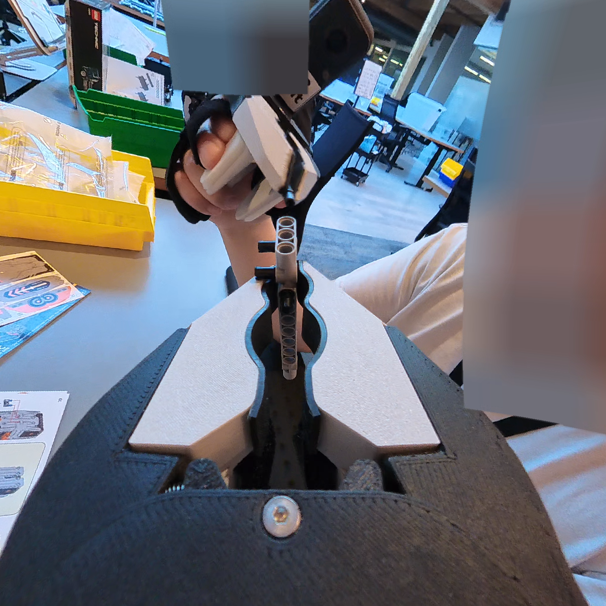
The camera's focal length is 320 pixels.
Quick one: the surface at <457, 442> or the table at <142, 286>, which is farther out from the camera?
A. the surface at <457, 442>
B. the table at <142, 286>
B. the table at <142, 286>
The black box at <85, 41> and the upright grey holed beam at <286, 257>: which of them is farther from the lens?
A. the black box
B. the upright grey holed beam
A. the black box
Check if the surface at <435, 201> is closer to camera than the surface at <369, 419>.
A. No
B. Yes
A. No
